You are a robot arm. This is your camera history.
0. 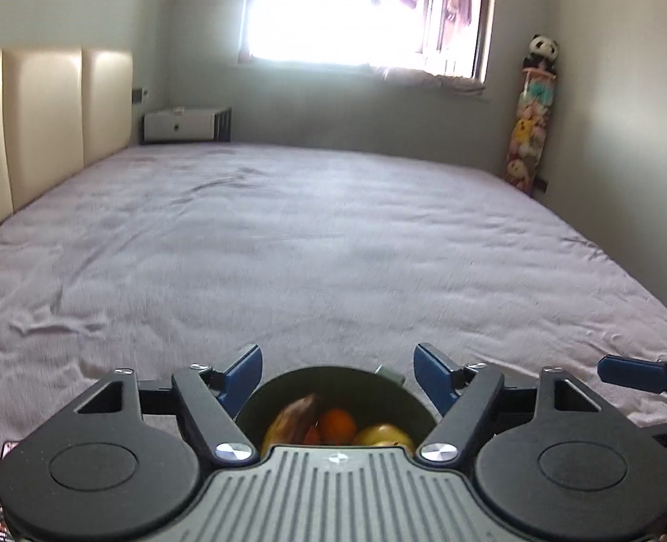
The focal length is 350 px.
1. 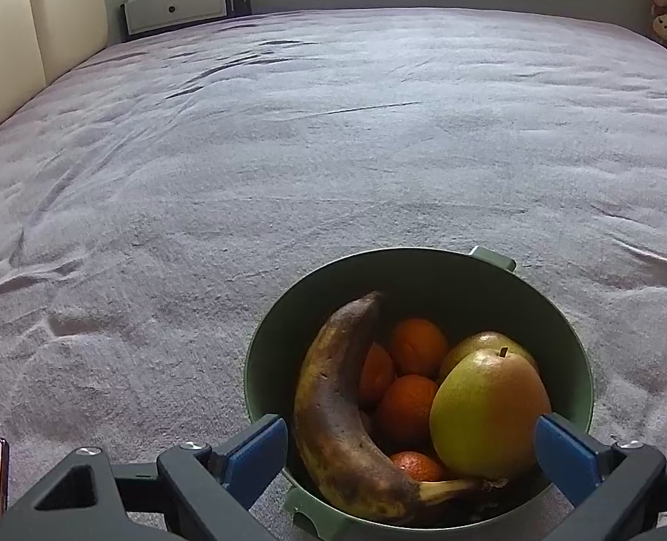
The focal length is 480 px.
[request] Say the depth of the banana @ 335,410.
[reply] about 0.25 m
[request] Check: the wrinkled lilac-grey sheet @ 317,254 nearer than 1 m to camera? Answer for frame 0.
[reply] yes
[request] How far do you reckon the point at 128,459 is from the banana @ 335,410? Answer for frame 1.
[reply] about 0.17 m
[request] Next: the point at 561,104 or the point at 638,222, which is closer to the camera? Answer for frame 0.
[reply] the point at 638,222
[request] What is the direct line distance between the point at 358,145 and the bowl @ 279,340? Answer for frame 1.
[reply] about 0.40 m
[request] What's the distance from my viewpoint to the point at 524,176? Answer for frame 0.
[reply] about 2.27 m
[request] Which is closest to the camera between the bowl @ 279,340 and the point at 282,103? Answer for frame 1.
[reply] the bowl @ 279,340
